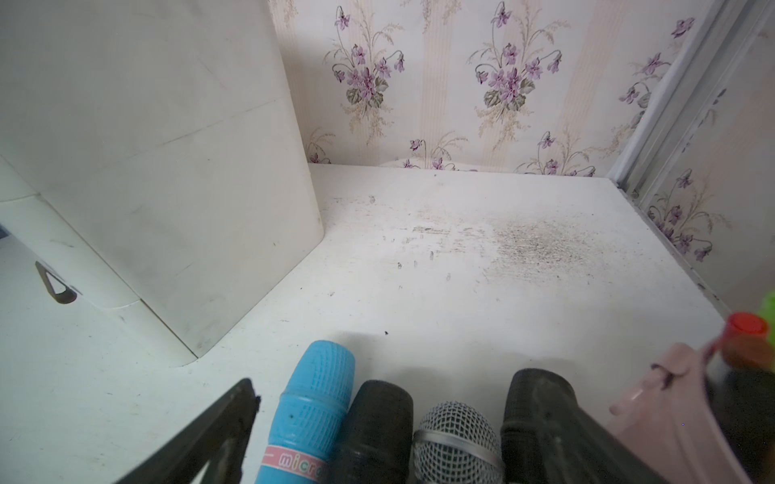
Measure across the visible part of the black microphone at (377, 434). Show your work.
Physical size ~ 4.3 cm
Edges: (339, 430), (412, 439)
Size in pixels = sqrt((412 - 339)**2 + (439 - 430)**2) = 74 px
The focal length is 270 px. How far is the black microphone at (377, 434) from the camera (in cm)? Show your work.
Depth = focal length * physical size / size in pixels = 270 * 4.3 / 74 = 15.7 cm
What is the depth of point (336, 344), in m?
0.196
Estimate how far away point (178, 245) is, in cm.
19.1
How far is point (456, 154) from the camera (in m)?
0.472
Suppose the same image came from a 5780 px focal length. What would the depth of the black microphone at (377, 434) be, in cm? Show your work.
Depth = focal length * physical size / size in pixels = 5780 * 4.3 / 74 = 335.9 cm
